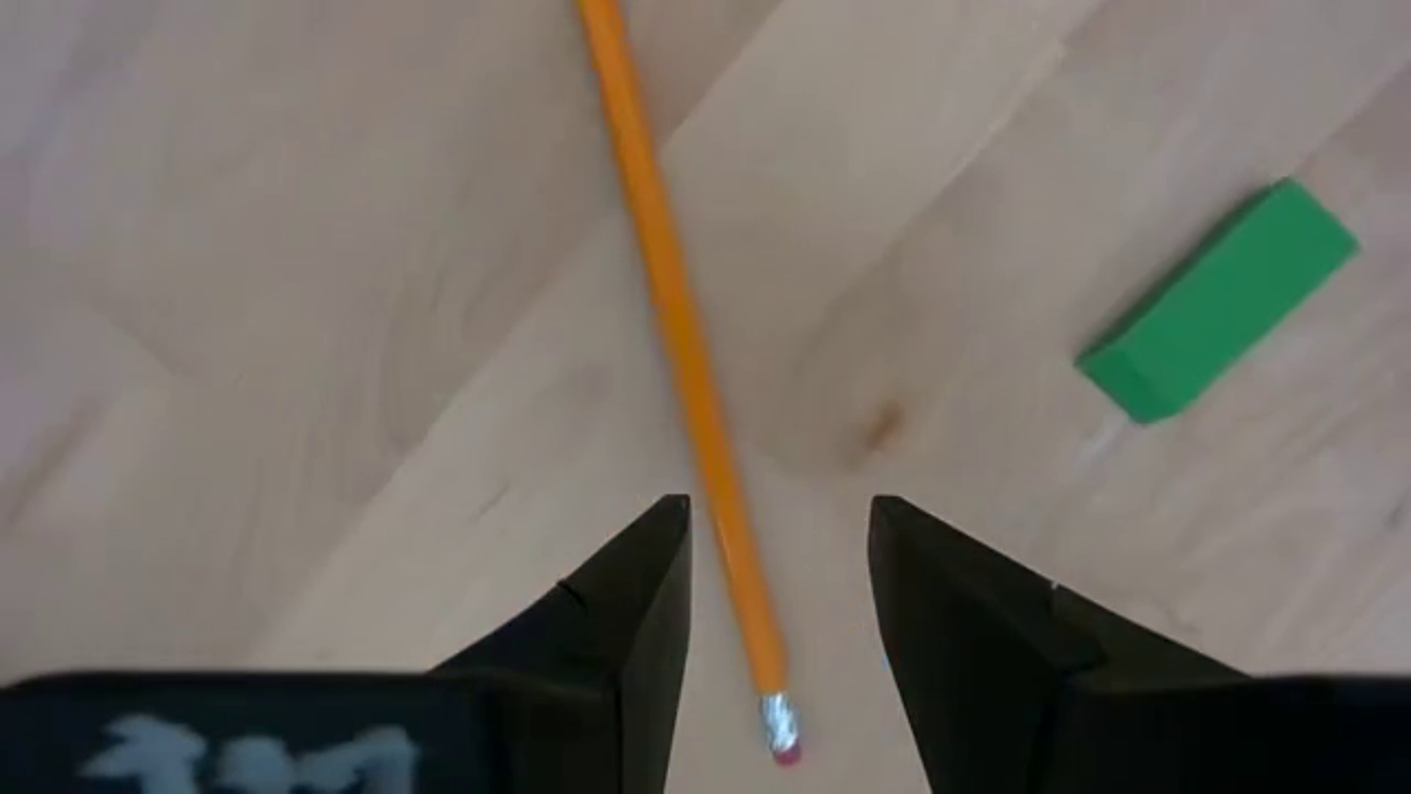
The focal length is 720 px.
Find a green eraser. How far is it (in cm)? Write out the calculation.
Position in the image: (1218, 303)
Edges: (1180, 263), (1253, 343)
Size in the image = √((1253 - 1180)² + (343 - 263)²) = 108 px
Physical size ≈ 2.1 cm
Distance from the camera = focal length × physical size / size in the image = 720 × 2.1 / 108 = 14.0 cm
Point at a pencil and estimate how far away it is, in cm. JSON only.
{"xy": [671, 351], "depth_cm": 15.0}
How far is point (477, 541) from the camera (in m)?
0.17
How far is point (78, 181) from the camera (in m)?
0.15
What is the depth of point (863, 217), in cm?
14.4
